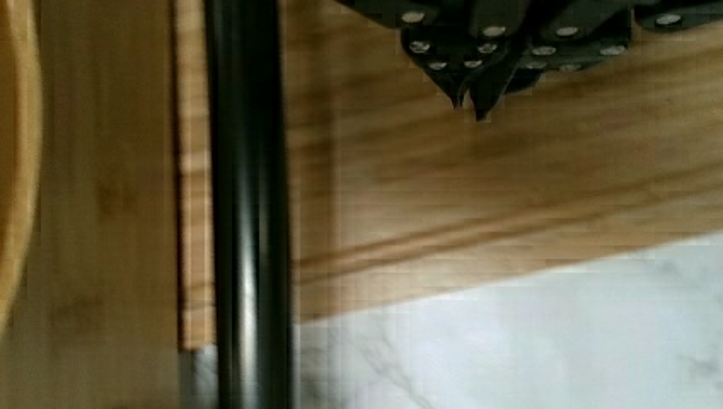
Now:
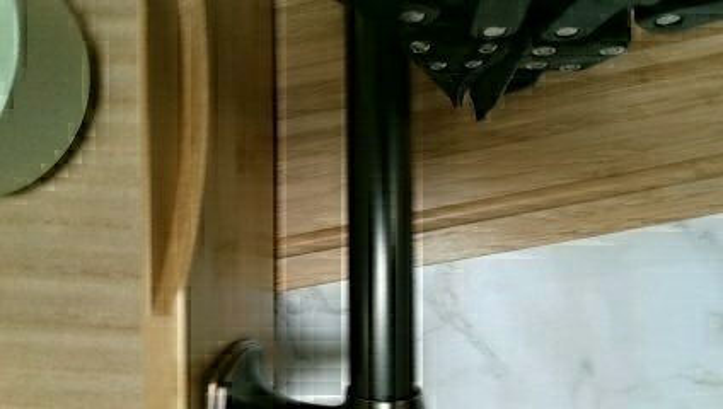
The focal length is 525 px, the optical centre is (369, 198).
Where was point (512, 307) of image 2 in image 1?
[454, 356]
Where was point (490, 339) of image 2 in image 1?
[430, 395]
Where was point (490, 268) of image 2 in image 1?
[427, 312]
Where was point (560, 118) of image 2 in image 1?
[493, 140]
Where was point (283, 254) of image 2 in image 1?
[194, 305]
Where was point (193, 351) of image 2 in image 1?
out of view
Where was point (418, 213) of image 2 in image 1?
[336, 253]
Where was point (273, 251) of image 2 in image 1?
[177, 301]
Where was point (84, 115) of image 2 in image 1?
out of view
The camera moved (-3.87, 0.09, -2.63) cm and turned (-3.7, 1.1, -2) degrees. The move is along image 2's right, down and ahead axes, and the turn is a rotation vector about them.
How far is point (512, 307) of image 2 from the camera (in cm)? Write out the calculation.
Match in image 1: (454, 356)
Lens distortion: small
Corrected for the turn = (454, 356) rotated by (3.7, -1.1, 2) degrees = (437, 322)
Shift in x = 437 - 512 = -75 px
Pixels from centre = 437 - 369 = 68 px
Depth = (focal length * move right - pixels from centre * move ahead) / shift = (525 * (-3.87) - 68 * (-2.63)) / (-75) = (-2031.75 - (-178.84)) / (-75) = -1852.91 / (-75) = 24.7 cm
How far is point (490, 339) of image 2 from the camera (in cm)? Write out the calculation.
Match in image 1: (430, 395)
Lens distortion: small
Corrected for the turn = (430, 395) rotated by (3.7, -1.1, 2) degrees = (412, 359)
Shift in x = 412 - 490 = -78 px
Pixels from centre = 412 - 369 = 43 px
Depth = (focal length * move right - pixels from centre * move ahead) / shift = (525 * (-3.87) - 43 * (-2.63)) / (-78) = (-2031.75 - (-113.09)) / (-78) = -1918.66 / (-78) = 24.6 cm
